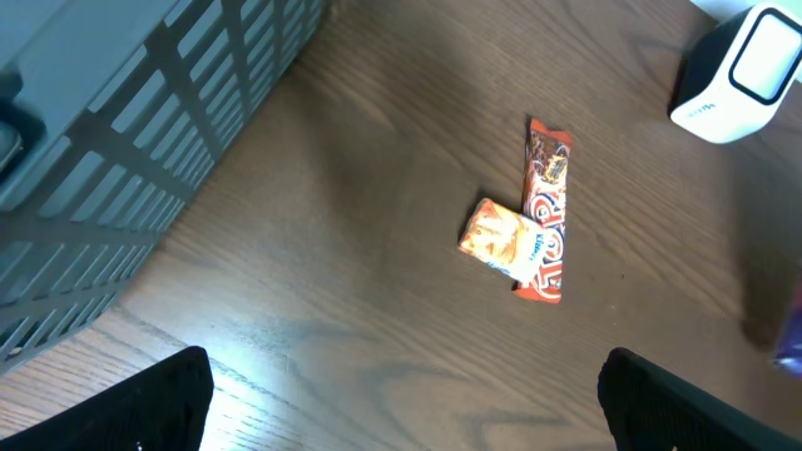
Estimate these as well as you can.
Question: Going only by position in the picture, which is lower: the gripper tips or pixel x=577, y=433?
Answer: Pixel x=577, y=433

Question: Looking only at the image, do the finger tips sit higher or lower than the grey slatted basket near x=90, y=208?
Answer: Lower

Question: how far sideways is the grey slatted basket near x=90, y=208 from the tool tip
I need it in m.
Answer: 0.135 m to the left

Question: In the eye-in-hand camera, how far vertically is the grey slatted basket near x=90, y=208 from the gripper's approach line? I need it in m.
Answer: 0.003 m up

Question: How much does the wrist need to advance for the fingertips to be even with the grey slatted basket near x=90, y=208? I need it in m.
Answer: About 0.089 m

